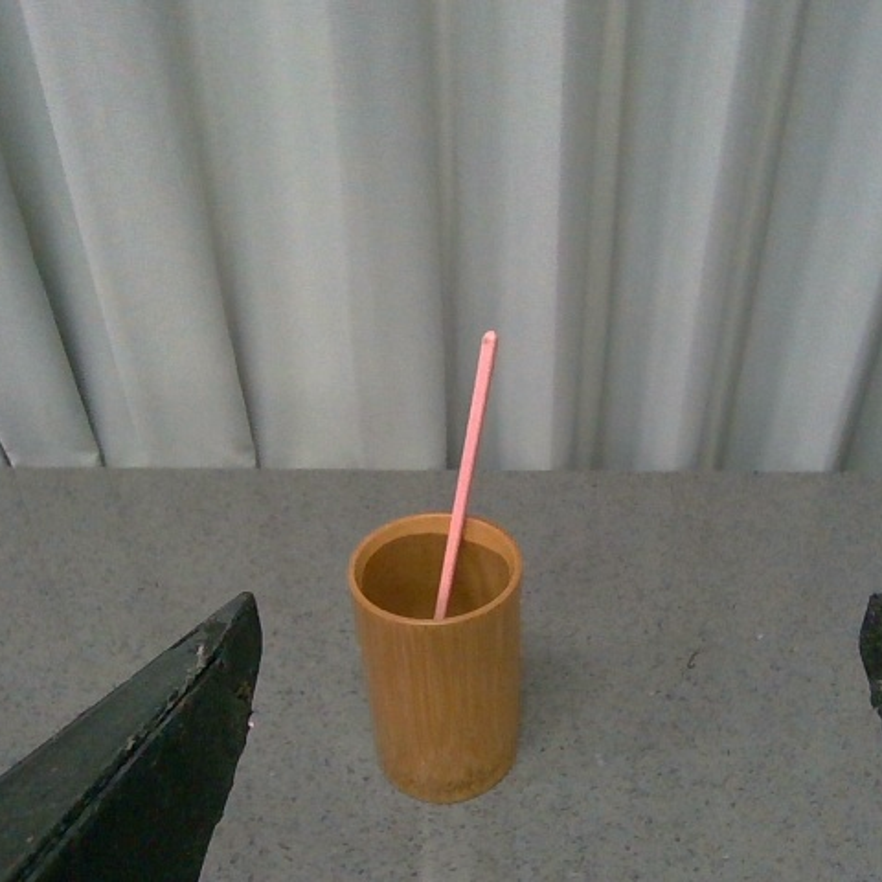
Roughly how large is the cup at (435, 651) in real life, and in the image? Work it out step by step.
True span: about 14.8 cm
Edge pixels: (435, 513), (435, 802)
Apparent span = 802 - 513 = 289 px
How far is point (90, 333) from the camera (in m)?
0.607
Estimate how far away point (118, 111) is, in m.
0.498
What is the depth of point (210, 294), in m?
0.582
